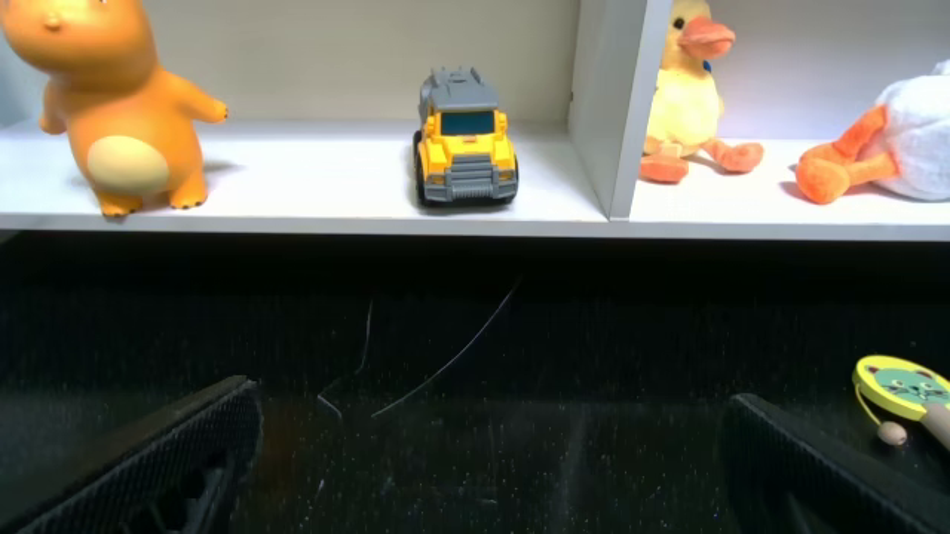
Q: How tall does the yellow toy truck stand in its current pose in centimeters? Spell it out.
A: Seven centimetres.
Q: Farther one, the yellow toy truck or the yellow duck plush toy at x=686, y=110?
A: The yellow duck plush toy.
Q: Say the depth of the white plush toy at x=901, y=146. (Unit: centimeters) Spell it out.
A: Thirty centimetres.
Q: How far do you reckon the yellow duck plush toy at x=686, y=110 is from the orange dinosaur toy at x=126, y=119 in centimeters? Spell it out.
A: Thirty-six centimetres.
